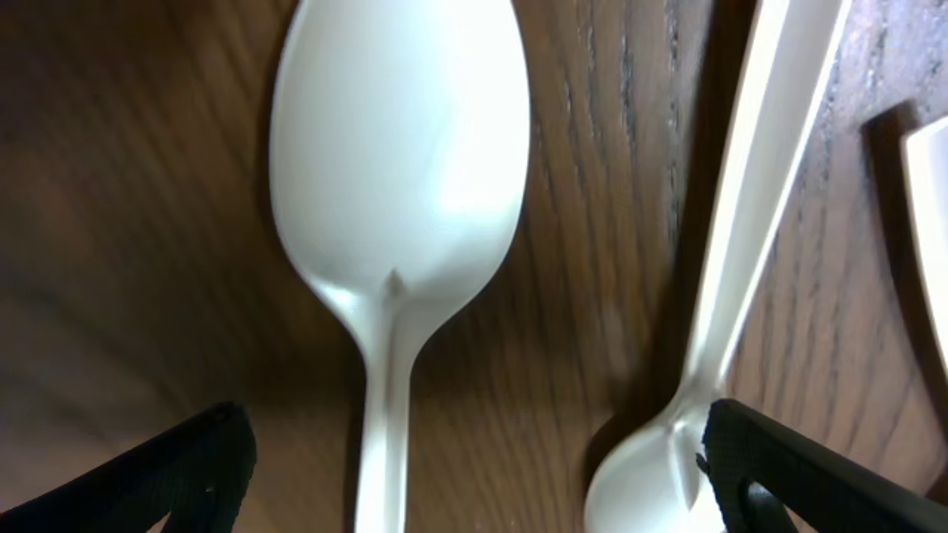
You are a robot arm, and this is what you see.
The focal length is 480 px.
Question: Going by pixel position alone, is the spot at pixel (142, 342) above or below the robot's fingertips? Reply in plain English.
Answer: The spot at pixel (142, 342) appears above the robot's fingertips in the photo.

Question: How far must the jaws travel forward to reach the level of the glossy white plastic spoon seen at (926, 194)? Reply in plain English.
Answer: The glossy white plastic spoon seen at (926, 194): 0.005 meters.

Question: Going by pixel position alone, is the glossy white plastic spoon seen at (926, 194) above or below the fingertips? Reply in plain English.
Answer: The glossy white plastic spoon seen at (926, 194) appears above the fingertips in the photo.

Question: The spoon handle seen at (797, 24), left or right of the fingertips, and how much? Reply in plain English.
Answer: It's 0.046 meters right.

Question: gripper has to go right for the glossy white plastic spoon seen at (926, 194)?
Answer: yes

